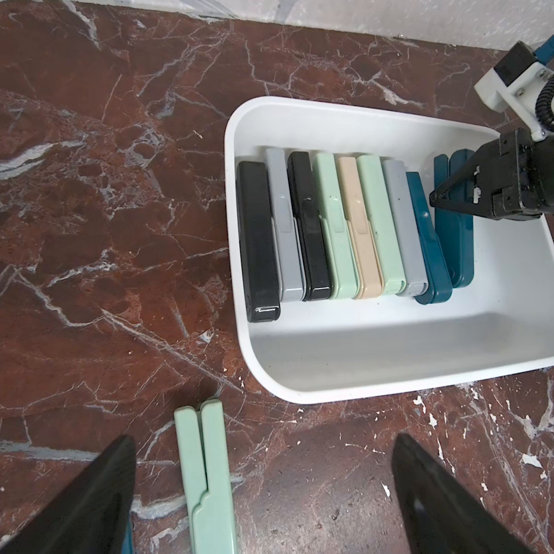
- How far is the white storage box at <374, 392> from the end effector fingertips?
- 16.8 centimetres
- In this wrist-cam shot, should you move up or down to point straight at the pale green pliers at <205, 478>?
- down
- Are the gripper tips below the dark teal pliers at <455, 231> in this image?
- yes
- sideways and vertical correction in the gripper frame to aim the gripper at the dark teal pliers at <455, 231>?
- right 21.2 centimetres, then down 2.6 centimetres
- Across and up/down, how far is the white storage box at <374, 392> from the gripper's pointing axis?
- right 8.5 centimetres, then down 9.3 centimetres
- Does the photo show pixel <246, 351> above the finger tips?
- yes
